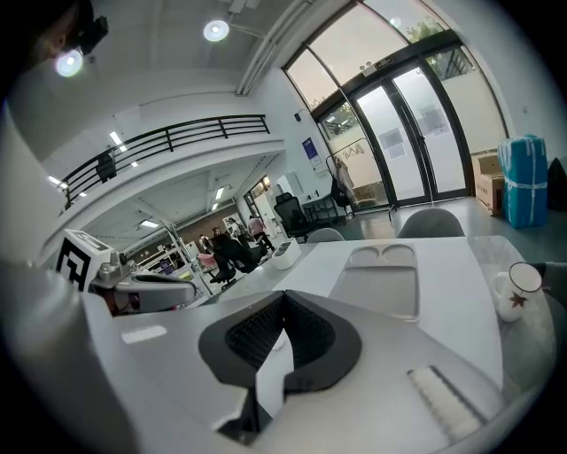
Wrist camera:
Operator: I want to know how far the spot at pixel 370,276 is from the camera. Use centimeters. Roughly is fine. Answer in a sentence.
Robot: From the lens, the spot at pixel 370,276 is about 28 cm away.
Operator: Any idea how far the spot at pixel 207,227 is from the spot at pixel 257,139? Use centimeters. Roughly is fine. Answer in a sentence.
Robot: distance from the spot at pixel 207,227 to the spot at pixel 257,139 is roughly 400 cm
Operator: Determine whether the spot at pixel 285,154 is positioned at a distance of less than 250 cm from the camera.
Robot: no
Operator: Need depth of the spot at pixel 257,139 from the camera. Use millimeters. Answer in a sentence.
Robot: The distance from the camera to the spot at pixel 257,139 is 2809 mm.
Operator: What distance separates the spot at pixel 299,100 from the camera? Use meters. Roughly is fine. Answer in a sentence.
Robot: The spot at pixel 299,100 sits 2.45 m from the camera.
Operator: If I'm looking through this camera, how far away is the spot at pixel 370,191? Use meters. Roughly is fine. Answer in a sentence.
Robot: From the lens, the spot at pixel 370,191 is about 2.49 m away.
